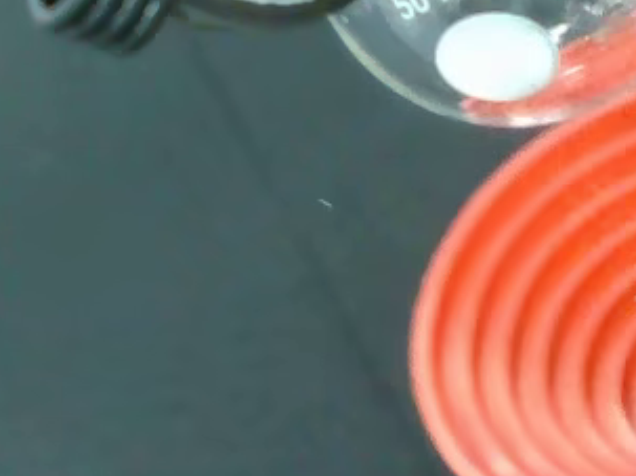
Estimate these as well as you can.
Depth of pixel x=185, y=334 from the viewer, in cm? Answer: 32.7 cm
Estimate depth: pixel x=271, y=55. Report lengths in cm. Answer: 38.4 cm
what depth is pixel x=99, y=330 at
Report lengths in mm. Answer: 342 mm
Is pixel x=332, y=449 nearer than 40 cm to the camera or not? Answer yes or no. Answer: yes
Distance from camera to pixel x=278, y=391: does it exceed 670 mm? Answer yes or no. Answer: no
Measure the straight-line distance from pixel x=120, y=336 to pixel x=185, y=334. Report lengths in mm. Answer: 21 mm
